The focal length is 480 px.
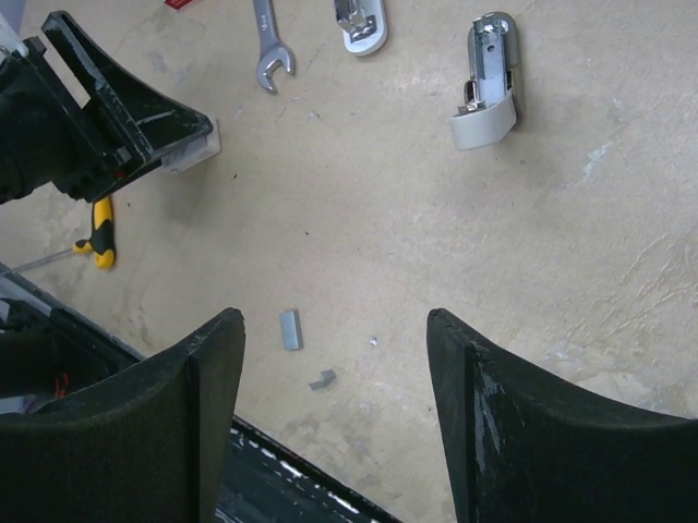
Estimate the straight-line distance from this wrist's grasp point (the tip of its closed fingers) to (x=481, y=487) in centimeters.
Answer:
6.9

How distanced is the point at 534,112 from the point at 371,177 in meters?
0.10

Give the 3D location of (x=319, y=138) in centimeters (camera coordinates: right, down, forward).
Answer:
(-2.1, -8.6, 33.6)

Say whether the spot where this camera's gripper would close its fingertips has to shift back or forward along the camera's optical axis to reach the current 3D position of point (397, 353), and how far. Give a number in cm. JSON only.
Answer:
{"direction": "forward", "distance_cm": 14.6}

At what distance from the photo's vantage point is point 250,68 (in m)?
0.37

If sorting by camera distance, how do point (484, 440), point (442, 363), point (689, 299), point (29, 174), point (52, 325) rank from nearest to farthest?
point (484, 440) → point (442, 363) → point (689, 299) → point (29, 174) → point (52, 325)

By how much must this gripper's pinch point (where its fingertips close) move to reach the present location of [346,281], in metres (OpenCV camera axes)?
(0.002, -0.004, 0.168)

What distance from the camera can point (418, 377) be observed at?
0.29 metres

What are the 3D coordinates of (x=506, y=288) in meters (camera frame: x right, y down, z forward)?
(0.088, 0.015, 0.265)

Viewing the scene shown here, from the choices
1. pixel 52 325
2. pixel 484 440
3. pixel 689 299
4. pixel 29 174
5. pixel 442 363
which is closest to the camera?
pixel 484 440

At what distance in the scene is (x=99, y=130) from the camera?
0.970 ft

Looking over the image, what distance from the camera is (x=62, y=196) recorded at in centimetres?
50.3

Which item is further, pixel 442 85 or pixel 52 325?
pixel 52 325

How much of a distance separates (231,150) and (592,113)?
10.07 inches

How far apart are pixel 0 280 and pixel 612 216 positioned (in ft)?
2.08

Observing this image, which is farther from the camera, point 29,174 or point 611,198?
point 29,174

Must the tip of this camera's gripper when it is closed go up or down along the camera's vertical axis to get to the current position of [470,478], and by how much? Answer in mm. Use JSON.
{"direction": "down", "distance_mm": 29}

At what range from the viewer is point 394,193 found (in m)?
0.30

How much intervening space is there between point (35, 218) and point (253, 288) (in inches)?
13.36

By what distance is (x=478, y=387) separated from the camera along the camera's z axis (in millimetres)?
95

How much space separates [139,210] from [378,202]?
24.7cm

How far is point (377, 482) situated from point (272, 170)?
0.23m

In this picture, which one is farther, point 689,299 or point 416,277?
point 416,277

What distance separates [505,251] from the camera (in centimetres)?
26.6

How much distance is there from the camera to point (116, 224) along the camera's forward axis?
45.0cm

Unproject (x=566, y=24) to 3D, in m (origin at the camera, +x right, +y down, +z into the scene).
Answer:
(0.117, -0.128, 0.258)

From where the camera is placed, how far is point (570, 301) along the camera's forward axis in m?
0.25
